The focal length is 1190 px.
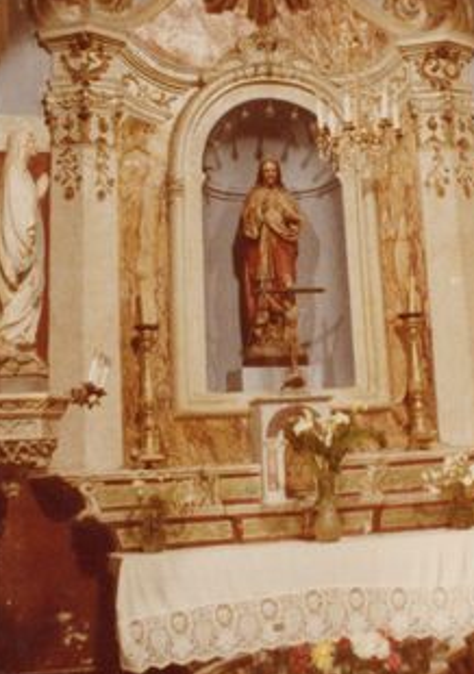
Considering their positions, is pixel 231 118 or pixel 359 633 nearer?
pixel 359 633

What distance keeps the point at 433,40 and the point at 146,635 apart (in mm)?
4491

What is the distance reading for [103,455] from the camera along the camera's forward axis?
7.40 meters

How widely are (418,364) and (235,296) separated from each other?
1.41 metres

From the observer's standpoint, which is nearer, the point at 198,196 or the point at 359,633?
the point at 359,633

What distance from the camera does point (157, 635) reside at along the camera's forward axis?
6065 millimetres

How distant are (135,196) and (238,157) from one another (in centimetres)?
111

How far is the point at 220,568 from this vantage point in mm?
6420

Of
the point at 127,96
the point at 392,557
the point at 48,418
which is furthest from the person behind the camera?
the point at 127,96

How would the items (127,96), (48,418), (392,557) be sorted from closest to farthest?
(48,418) → (392,557) → (127,96)

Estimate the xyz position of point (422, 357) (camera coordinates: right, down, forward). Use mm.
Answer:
(1241, 138, 7894)

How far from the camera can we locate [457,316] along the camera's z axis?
26.2 ft

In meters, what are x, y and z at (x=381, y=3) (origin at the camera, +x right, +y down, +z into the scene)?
(1.04, -2.42, 8.44)

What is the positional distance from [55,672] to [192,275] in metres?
2.57

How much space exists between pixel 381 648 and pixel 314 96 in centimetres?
407

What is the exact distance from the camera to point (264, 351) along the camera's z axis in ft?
26.5

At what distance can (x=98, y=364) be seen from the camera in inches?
247

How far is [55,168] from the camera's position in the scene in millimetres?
7709

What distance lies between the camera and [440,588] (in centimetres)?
646

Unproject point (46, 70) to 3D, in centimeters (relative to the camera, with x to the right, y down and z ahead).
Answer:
(-125, -176, 788)

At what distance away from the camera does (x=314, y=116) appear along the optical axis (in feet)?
27.6

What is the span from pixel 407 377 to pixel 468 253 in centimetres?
96

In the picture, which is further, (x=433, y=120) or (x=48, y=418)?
(x=433, y=120)
